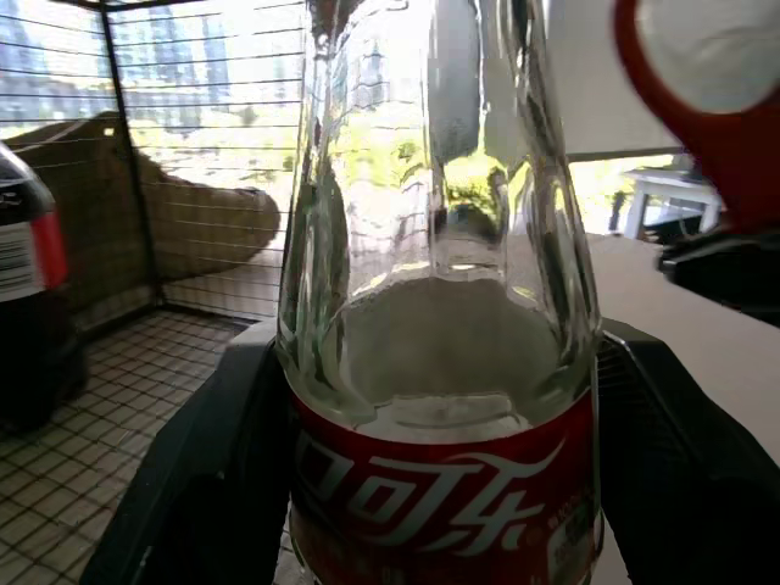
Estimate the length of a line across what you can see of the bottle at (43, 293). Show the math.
Real size ≈ 10.6 cm
Endpoints: (43, 185), (43, 424)
Size in the image = 424 − 185 = 239 px
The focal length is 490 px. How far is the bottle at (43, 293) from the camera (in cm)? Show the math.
Depth = focal length × real size ÷ size in the image = 490 × 10.6 ÷ 239 = 21.7 cm
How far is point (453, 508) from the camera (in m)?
0.06
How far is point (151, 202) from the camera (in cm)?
35.0
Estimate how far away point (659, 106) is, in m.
0.12
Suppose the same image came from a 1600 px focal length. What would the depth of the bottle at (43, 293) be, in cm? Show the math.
Depth = focal length × real size ÷ size in the image = 1600 × 10.6 ÷ 239 = 71.0 cm
